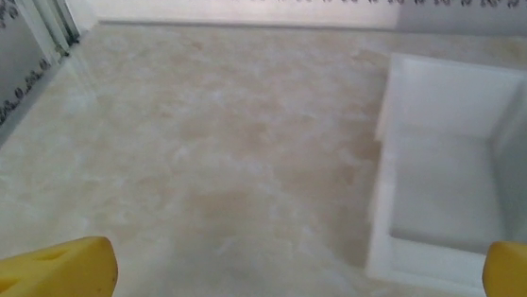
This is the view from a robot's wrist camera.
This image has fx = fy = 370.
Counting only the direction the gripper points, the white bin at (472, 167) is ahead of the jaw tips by 21.5 centimeters.
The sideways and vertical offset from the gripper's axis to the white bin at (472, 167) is 15.8 centimeters to the right and 11.1 centimeters down.
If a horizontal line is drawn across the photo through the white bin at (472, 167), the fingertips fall below it.
